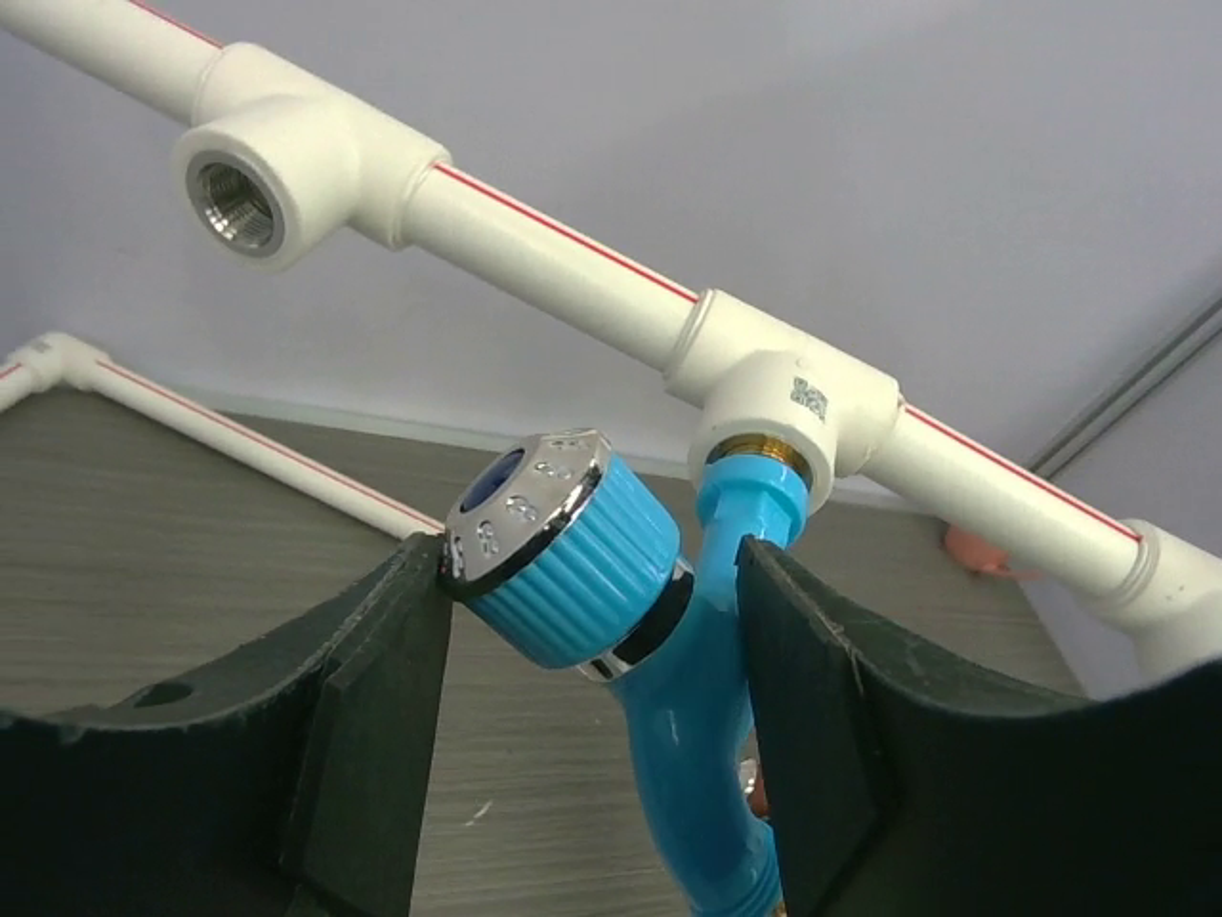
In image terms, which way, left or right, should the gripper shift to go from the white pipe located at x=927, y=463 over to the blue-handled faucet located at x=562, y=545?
Left.
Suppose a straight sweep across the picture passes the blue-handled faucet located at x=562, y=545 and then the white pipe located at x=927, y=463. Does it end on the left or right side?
Right.
